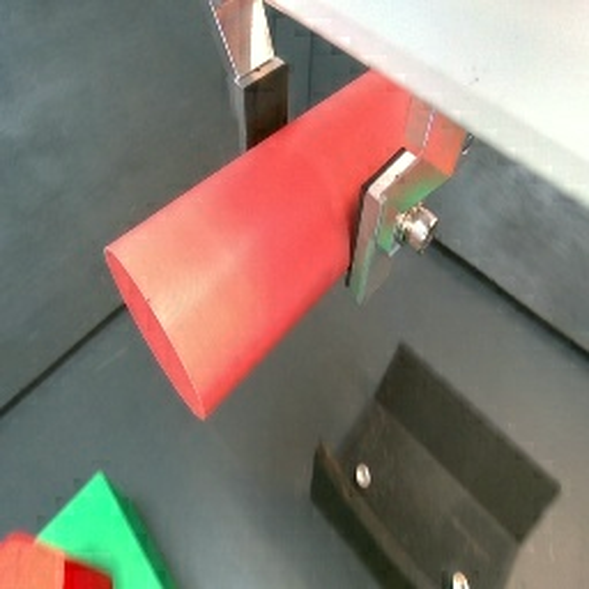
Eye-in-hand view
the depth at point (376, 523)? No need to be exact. The depth of point (376, 523) is 20 centimeters.
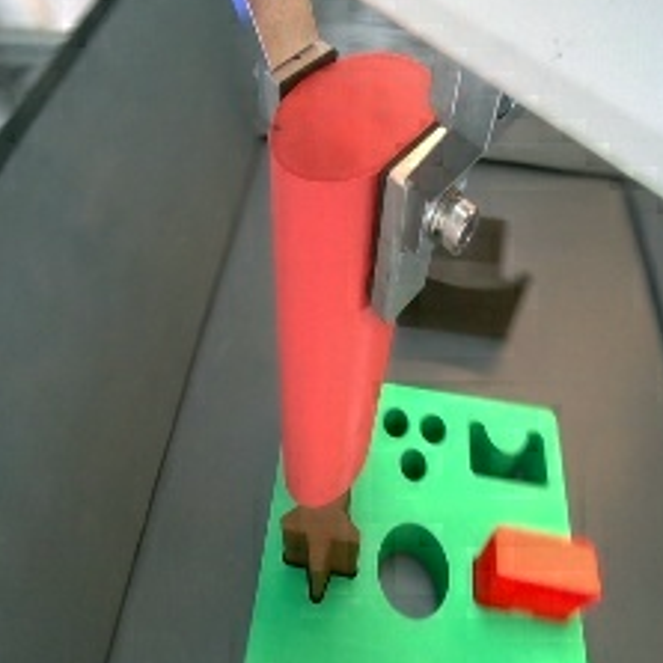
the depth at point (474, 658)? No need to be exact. The depth of point (474, 658) is 32 centimeters.
